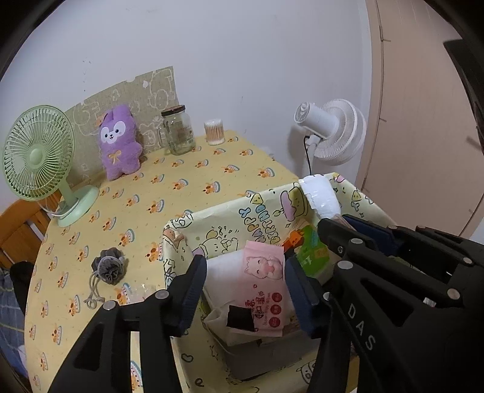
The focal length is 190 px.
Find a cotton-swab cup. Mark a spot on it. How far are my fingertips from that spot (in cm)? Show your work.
Where the fingertips would meet: pixel (243, 259), depth ≈ 13.1 cm
Cotton-swab cup: pixel (215, 132), depth ≈ 51.0 cm
Forward = object depth - fingertip depth = 51.0 - 13.1 = 37.9 cm
Right of the fingertips ≈ -8.4 cm
Down from the fingertips ≈ -26.7 cm
Total distance = √(forward² + right² + down²) = √(37.9² + (-8.4)² + (-26.7)²) = 47.1 cm
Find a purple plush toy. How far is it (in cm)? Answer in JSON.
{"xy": [119, 141], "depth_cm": 41.1}
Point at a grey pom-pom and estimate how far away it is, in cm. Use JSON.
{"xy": [109, 269], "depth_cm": 19.7}
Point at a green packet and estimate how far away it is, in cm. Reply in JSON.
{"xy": [312, 251], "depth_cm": 16.4}
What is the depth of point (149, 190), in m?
0.385
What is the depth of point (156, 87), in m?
0.445
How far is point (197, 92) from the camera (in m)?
0.515
